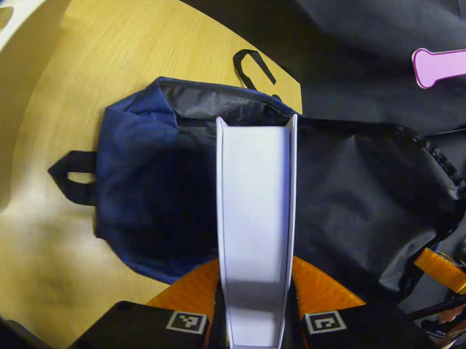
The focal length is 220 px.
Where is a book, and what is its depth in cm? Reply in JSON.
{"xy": [256, 214], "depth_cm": 10.1}
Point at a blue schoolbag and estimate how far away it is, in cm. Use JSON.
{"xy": [146, 186], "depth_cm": 23.7}
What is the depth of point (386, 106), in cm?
52.5
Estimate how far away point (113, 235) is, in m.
0.203
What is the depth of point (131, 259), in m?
0.212
